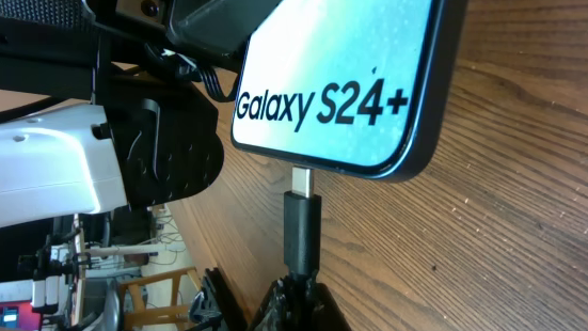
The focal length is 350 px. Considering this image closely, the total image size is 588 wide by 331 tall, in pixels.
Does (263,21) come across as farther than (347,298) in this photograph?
No

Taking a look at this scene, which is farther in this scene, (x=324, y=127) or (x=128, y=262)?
(x=128, y=262)

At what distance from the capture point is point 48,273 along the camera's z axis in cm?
202.9

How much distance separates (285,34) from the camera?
3.73 inches

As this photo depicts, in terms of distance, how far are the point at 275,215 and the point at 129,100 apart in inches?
9.60

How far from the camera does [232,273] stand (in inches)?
19.50

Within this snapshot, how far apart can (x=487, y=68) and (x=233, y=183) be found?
1.226 ft

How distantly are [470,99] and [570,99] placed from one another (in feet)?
0.187

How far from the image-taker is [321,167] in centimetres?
7.4

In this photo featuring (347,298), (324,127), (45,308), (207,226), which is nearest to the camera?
(324,127)

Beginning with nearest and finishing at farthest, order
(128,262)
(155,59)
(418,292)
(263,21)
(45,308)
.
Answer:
(263,21)
(155,59)
(418,292)
(45,308)
(128,262)

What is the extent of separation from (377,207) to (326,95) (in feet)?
0.728

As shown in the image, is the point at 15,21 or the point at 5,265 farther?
the point at 5,265

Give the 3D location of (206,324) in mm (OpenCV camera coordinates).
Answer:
(-118, 214, 467)

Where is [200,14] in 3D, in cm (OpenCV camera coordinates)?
(-2.8, -4.5, 10.5)

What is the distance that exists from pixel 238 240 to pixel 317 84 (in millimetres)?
433

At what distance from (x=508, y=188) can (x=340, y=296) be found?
17.4 cm

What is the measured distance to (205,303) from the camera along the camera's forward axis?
0.507 m

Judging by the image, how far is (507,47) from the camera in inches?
8.21

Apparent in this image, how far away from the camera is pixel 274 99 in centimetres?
9.4

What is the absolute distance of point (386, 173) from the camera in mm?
60

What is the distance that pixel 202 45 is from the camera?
11.9 cm

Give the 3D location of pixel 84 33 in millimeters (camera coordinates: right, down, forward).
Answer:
(-100, -63, 171)
